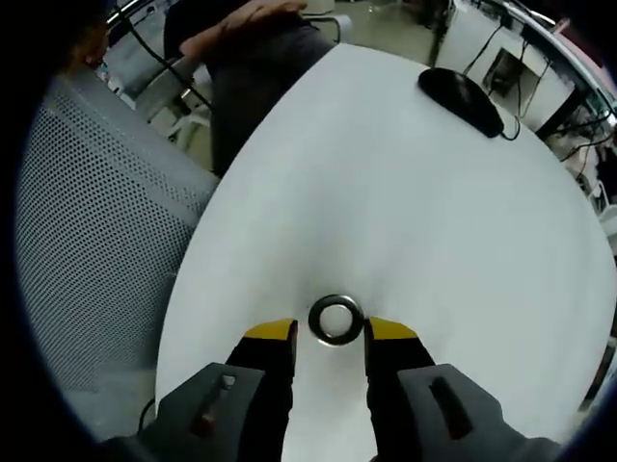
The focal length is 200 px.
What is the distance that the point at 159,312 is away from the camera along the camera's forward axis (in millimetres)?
147

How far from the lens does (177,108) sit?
1.04 metres

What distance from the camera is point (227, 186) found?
0.16m

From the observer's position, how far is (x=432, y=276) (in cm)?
12.9

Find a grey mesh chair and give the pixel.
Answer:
(96,221)

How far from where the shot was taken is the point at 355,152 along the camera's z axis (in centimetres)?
15.6

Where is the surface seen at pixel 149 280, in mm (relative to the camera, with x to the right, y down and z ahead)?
(-158, 47, 133)

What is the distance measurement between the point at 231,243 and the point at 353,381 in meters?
0.14

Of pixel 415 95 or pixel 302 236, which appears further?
pixel 415 95

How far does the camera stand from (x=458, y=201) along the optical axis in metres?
0.14

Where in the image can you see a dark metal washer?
(336, 319)

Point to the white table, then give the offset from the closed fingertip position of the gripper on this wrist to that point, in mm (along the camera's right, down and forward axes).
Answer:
(405, 192), offset (53, -84, 17)

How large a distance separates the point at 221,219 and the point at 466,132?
25.2 cm

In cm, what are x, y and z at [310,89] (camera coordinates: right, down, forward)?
(-1.2, -15.1, 18.0)

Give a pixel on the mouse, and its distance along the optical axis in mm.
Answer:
[463,91], 138 mm

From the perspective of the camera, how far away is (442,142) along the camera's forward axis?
0.15 m

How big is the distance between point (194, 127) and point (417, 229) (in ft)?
5.29

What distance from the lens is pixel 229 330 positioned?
0.425ft

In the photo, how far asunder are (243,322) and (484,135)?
0.30 metres

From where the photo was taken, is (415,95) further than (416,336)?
Yes

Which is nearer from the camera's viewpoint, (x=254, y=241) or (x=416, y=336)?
(x=416, y=336)
